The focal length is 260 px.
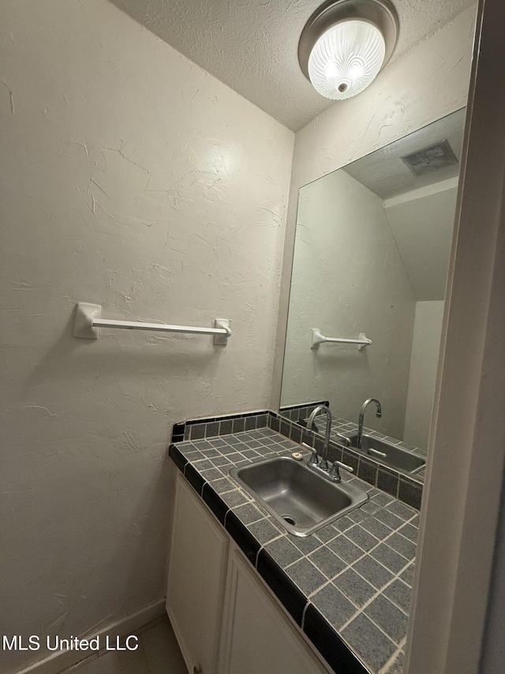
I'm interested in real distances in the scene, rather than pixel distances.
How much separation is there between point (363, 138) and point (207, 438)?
55.6 inches

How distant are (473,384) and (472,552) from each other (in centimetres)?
14

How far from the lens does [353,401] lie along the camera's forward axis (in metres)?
1.12

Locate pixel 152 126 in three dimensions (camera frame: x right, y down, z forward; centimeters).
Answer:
(-37, -78, 95)

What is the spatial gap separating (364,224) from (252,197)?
53cm

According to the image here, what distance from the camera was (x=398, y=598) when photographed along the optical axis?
52 cm

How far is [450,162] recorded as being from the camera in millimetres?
870

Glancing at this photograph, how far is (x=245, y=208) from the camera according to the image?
119 cm

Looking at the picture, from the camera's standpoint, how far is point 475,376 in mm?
231

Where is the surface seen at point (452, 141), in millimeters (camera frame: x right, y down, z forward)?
(651, -634, 835)

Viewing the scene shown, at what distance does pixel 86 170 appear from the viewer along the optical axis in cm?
84

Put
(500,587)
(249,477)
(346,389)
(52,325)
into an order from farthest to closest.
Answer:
(346,389) > (249,477) > (52,325) > (500,587)

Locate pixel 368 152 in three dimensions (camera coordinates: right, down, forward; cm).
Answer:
(46, -73, 101)

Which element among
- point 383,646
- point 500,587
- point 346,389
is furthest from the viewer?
point 346,389

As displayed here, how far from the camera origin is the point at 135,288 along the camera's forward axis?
954 mm

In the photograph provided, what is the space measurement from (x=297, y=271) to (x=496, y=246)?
110 centimetres

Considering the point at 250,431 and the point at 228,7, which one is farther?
the point at 250,431

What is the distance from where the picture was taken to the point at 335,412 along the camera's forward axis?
1.16 m

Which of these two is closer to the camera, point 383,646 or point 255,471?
point 383,646

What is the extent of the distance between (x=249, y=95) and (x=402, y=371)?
4.41ft

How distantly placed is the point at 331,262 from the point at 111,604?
1701 millimetres

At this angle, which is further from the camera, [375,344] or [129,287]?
[375,344]

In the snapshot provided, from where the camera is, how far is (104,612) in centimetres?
98
